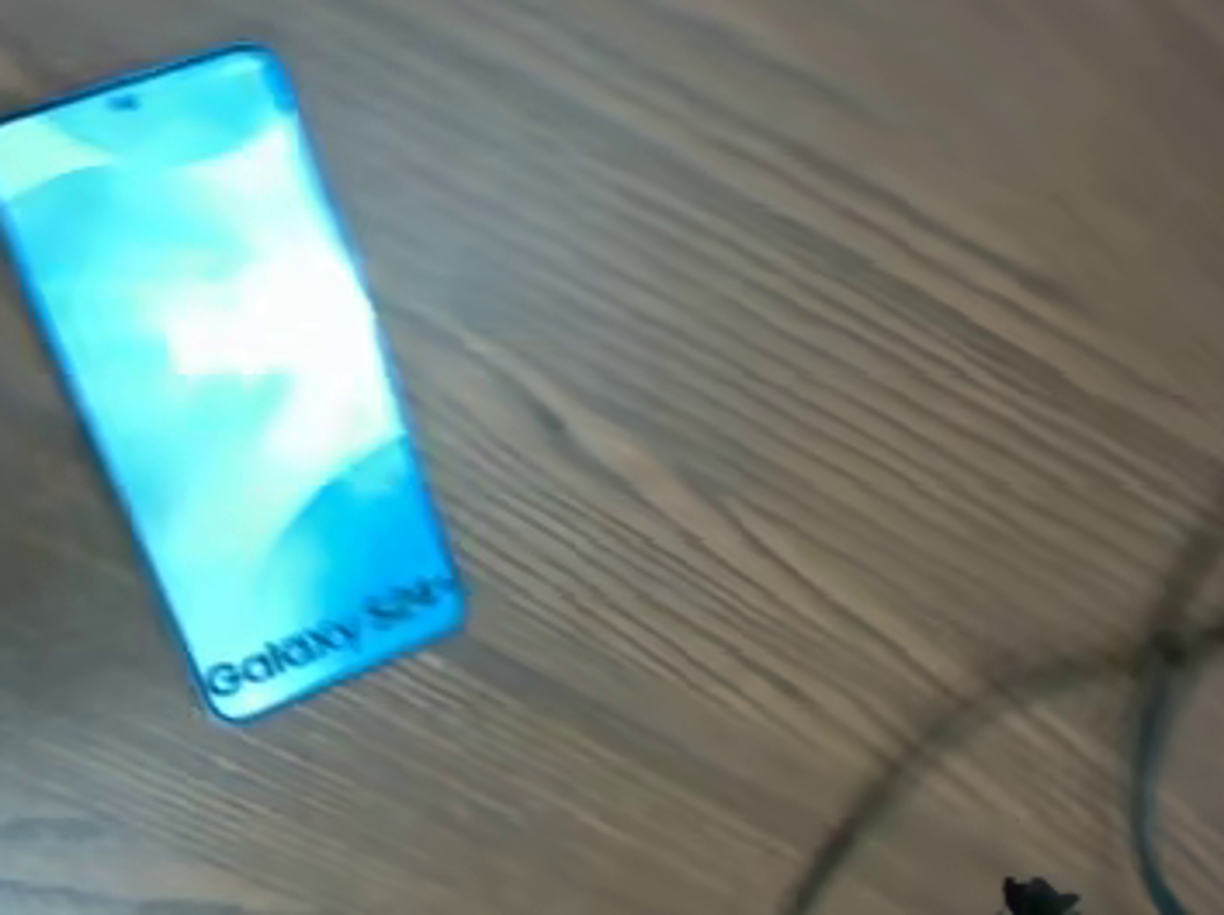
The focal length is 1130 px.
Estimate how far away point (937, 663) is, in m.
0.380
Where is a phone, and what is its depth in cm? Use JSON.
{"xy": [154, 188], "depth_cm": 26.4}
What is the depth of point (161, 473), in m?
0.279
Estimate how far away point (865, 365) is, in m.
0.347
